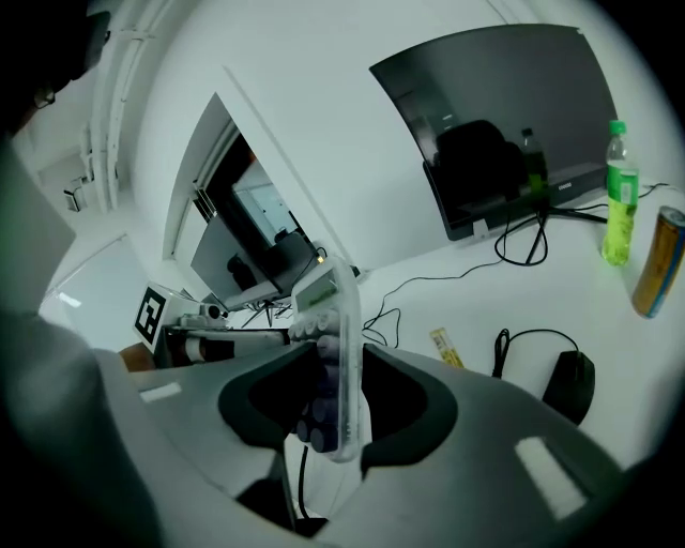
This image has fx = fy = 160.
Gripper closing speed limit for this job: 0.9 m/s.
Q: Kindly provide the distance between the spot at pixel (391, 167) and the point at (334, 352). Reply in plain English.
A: Somewhere around 52.8 cm.
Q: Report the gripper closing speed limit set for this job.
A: 0.9 m/s
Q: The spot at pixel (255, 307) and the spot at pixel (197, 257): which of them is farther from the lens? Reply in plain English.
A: The spot at pixel (255, 307) is further away.
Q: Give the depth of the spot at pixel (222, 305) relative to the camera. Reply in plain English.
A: About 120.3 cm.
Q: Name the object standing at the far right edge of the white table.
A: A drink can.
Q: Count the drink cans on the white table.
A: One.
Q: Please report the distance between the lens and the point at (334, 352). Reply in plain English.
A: Close to 9.9 cm.
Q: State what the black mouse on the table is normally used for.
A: It is used to move the pointer and click on things on a computer.
